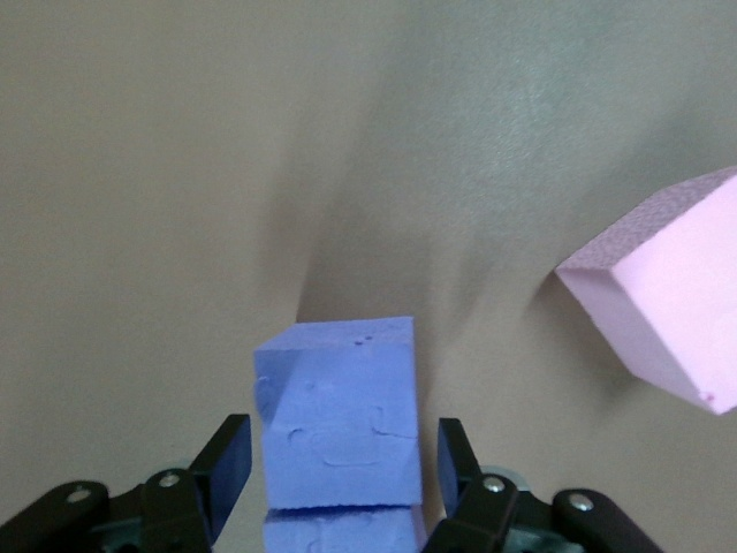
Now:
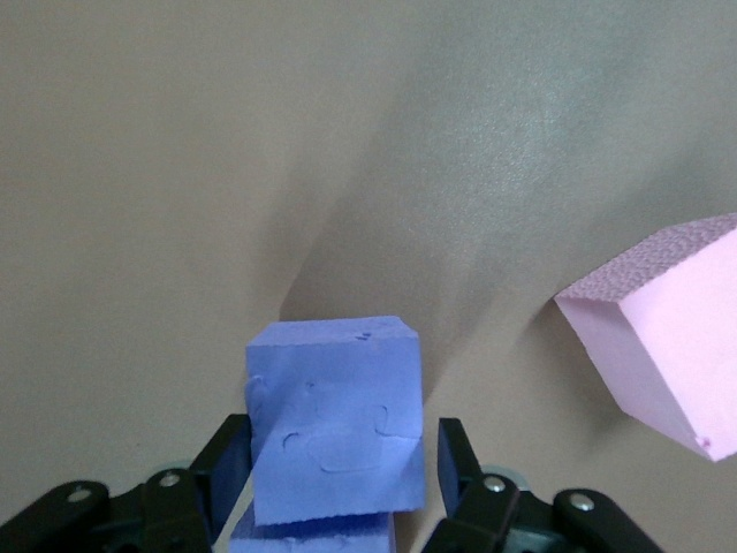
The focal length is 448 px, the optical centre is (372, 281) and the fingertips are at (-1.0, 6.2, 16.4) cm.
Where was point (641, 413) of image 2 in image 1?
[647, 373]
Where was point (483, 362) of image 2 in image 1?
[490, 339]
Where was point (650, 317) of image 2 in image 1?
[643, 281]
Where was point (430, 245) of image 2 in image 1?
[428, 231]
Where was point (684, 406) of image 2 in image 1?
[685, 363]
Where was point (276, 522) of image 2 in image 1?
[286, 507]
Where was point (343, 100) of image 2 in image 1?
[330, 99]
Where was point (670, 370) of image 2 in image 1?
[668, 330]
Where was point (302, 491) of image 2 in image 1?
[308, 481]
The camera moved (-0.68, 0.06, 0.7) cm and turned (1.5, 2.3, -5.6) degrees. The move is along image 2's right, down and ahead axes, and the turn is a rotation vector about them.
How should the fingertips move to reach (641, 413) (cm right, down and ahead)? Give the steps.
Match in image 1: (647, 373)
Lens distortion: small
Corrected for the turn = (647, 373) rotated by (-1.5, -2.3, 5.6) degrees = (614, 408)
Parallax in x = 614 - 641 = -27 px
Pixels from centre = 614 - 372 = 242 px
Depth = (focal length * move right - pixels from centre * move ahead) / parallax = (448 * (-0.68) - 242 * 0.7) / (-27) = (-304.64 - 169.4) / (-27) = -474.04 / (-27) = 17.6 cm
Right of the camera = (x - centre x) * depth / focal length = (641 - 372) * 17.6 / 448 = 10.6 cm
Down from the camera = (y - centre y) * depth / focal length = (413 - 281) * 17.6 / 448 = 5.2 cm
Offset = (right, down, depth) - fingertips = (10.6, 5.2, 17.6) - (-1.0, 6.2, 16.4) = (11.6, -1.0, 1.2) cm
Between the fingers? no
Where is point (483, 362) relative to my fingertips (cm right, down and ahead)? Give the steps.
Match in image 1: (490, 339)
Lens distortion: small
Corrected for the turn = (490, 339) rotated by (-1.5, -2.3, 5.6) degrees = (465, 361)
Parallax in x = 465 - 483 = -18 px
Pixels from centre = 465 - 372 = 93 px
Depth = (focal length * move right - pixels from centre * move ahead) / parallax = (448 * (-0.68) - 93 * 0.7) / (-18) = (-304.64 - 65.1) / (-18) = -369.74 / (-18) = 20.5 cm
Right of the camera = (x - centre x) * depth / focal length = (483 - 372) * 20.5 / 448 = 5.1 cm
Down from the camera = (y - centre y) * depth / focal length = (362 - 281) * 20.5 / 448 = 3.7 cm
Offset = (right, down, depth) - fingertips = (5.1, 3.7, 20.5) - (-1.0, 6.2, 16.4) = (6.1, -2.5, 4.1) cm
Between the fingers? no
